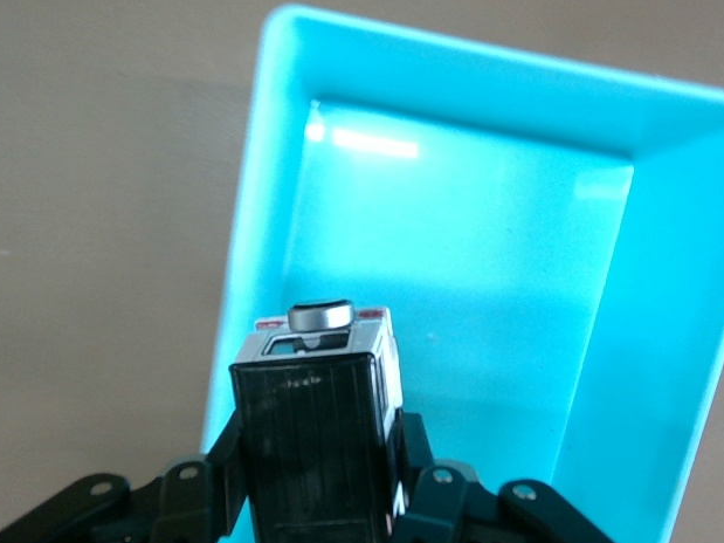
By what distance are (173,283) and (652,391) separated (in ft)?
1.026

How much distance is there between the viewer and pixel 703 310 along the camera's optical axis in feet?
0.801

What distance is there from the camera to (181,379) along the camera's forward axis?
32.1cm

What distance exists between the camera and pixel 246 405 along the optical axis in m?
0.132

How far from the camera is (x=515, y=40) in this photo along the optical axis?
294mm

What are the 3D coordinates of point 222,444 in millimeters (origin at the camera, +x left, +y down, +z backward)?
(41, 51, -132)

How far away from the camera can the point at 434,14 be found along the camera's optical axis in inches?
11.45

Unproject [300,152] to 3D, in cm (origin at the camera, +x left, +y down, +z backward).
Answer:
(4.0, -7.7, -29.3)

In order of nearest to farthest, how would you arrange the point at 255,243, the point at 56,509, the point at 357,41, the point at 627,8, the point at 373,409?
the point at 56,509 < the point at 373,409 < the point at 357,41 < the point at 255,243 < the point at 627,8

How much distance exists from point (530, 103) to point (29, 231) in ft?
1.080

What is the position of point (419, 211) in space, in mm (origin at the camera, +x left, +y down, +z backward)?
(-39, -41, -306)

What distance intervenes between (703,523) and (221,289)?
0.399 meters

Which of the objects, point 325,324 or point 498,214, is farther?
point 498,214

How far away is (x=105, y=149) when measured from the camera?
300mm

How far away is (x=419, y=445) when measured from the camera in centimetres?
13.2

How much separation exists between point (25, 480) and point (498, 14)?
18.36 inches

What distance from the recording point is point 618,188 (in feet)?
1.007

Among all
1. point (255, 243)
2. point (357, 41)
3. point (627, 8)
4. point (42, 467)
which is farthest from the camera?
point (42, 467)

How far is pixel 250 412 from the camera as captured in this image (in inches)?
5.18

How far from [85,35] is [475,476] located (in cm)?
34.1

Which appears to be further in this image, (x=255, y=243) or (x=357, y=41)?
(x=255, y=243)

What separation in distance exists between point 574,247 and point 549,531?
0.831 feet

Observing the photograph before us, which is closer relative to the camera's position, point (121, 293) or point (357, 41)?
point (357, 41)
